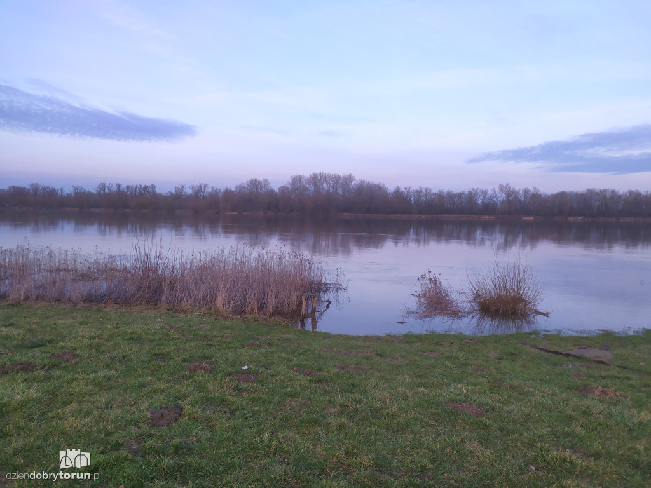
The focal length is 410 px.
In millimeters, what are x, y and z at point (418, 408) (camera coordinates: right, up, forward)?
(1106, -1958, 4812)

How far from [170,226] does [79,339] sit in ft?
136

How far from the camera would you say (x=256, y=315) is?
12.1 meters

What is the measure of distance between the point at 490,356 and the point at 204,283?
900cm

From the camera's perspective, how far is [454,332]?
1236cm

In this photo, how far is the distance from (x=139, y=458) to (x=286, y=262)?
12481 mm

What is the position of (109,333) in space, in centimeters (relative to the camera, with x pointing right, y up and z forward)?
(-385, -159, 722)

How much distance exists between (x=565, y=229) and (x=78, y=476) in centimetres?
7002

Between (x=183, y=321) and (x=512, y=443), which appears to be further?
(x=183, y=321)

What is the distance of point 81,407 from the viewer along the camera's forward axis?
4.09 m

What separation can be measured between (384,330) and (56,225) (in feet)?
128

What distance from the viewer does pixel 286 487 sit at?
3.18 metres

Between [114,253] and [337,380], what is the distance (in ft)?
68.1

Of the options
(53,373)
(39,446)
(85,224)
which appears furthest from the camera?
(85,224)

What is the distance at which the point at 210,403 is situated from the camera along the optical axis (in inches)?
179

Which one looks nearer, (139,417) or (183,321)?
(139,417)

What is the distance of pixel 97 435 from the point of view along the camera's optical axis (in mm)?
3588

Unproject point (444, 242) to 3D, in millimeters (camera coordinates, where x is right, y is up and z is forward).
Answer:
(11068, 148, 37844)

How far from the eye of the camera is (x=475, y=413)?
4746 mm

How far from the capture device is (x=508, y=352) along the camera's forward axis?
8.76 m

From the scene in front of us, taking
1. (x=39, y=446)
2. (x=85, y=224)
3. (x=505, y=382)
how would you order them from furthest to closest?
(x=85, y=224), (x=505, y=382), (x=39, y=446)

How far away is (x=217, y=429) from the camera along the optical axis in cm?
393

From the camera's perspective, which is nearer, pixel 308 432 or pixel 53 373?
pixel 308 432
